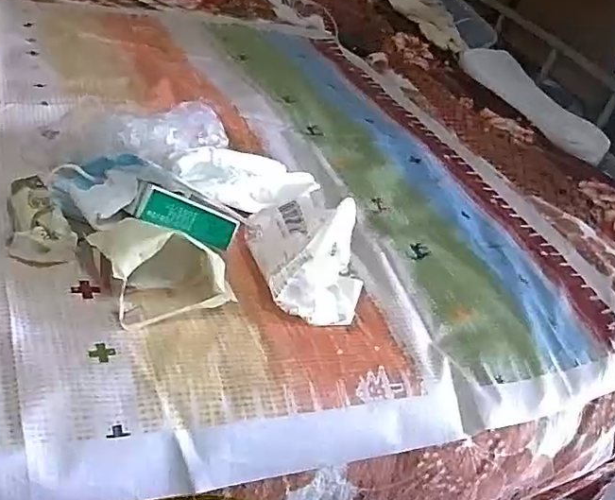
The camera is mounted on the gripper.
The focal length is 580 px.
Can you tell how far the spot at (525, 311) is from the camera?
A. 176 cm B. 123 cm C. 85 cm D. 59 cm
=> D.
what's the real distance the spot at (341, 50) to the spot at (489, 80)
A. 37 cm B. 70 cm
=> A.
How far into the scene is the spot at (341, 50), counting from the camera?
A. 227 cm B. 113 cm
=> B.
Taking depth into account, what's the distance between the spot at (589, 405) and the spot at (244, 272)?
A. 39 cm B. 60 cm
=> A.
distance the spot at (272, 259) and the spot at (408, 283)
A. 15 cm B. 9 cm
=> A.
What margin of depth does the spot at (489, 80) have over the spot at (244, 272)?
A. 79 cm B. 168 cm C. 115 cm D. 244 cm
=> A.
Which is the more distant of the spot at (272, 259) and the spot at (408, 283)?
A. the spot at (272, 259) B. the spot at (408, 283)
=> B.
